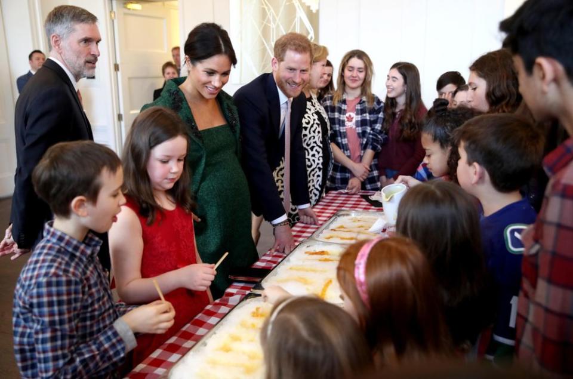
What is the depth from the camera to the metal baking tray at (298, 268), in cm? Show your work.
Opposite edges: (262, 282), (342, 301)
Actual size across the line of sight ~ 29.0 cm
Size in pixels = sqrt((342 - 262)**2 + (301 - 282)**2) = 82 px
Focal length ~ 450 px
Depth = focal length * actual size / size in pixels = 450 * 29.0 / 82 = 159.1 cm
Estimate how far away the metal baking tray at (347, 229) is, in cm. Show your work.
Opposite edges: (314, 233), (381, 233)
Actual size across the line of sight ~ 30.0 cm
Size in pixels = 381 - 314 = 67 px
Depth = focal length * actual size / size in pixels = 450 * 30.0 / 67 = 201.5 cm
